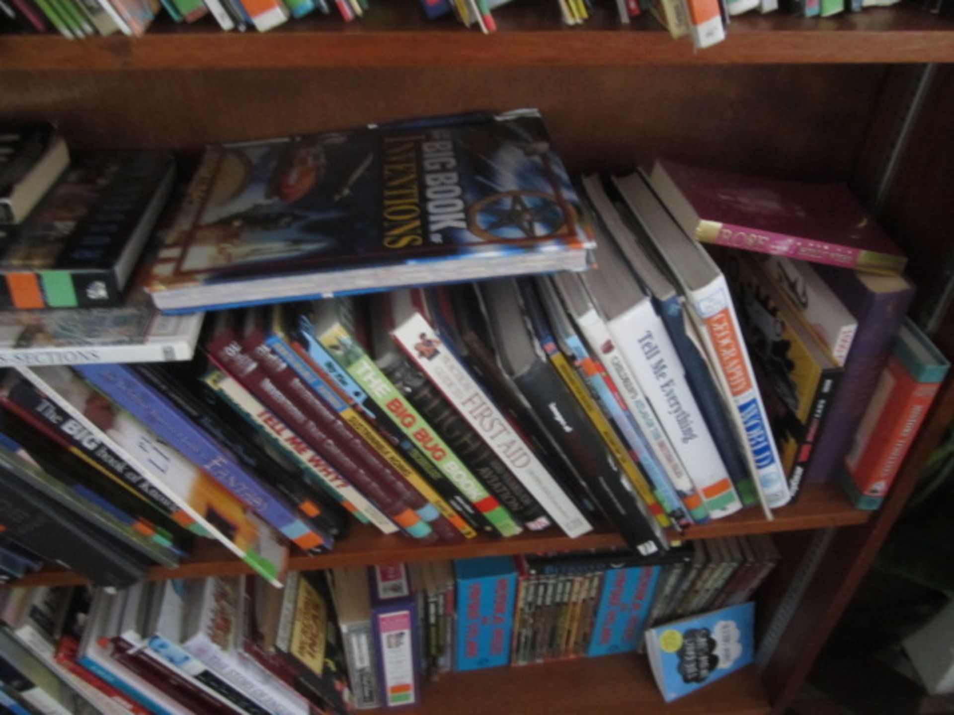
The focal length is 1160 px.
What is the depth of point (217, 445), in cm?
86.5
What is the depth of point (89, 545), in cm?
89.1
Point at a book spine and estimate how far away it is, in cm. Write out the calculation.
Location: (157, 476)
Edge pixels: (18, 368), (278, 582)
Size in the image = √((278 − 18)² + (582 − 368)²) = 337 px
Physical size ≈ 25.0 cm
Distance = focal length × physical size / size in the image = 1160 × 25.0 / 337 = 86.1 cm
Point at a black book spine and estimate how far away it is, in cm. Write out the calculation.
Location: (585, 442)
Edge pixels: (522, 284), (646, 553)
Size in the image = √((646 − 522)² + (553 − 284)²) = 296 px
Physical size ≈ 22.6 cm
Distance = focal length × physical size / size in the image = 1160 × 22.6 / 296 = 88.6 cm
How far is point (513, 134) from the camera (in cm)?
90.1
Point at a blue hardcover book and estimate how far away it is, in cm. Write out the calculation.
Location: (370, 214)
Edge pixels: (164, 240), (572, 187)
Size in the image = √((572 − 164)² + (240 − 187)²) = 411 px
Physical size ≈ 29.2 cm
Distance = focal length × physical size / size in the image = 1160 × 29.2 / 411 = 82.4 cm
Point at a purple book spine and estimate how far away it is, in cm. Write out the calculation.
Location: (194, 445)
Edge pixels: (77, 365), (320, 542)
Size in the image = √((320 − 77)² + (542 − 365)²) = 301 px
Physical size ≈ 22.2 cm
Distance = focal length × physical size / size in the image = 1160 × 22.2 / 301 = 85.6 cm
